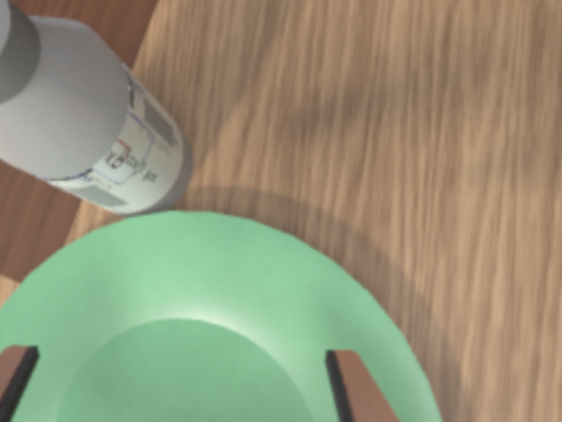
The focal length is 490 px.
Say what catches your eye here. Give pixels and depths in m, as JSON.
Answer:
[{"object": "bottle", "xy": [55, 101], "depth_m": 0.144}]

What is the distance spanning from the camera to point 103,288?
217mm

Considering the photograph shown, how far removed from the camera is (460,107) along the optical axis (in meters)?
0.224

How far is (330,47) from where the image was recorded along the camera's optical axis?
0.239 m

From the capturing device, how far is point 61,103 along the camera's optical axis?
0.475ft

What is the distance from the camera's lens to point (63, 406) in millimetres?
214

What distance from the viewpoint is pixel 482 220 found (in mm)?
213

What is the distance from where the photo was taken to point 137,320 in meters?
0.218

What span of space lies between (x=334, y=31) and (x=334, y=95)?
31 millimetres

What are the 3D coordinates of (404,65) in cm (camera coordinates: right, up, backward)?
(5.3, 6.3, -23.2)

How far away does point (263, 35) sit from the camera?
0.807 ft

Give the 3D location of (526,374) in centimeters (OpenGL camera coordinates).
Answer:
(9.4, -6.4, -19.7)

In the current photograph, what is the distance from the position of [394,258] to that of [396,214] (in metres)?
0.019
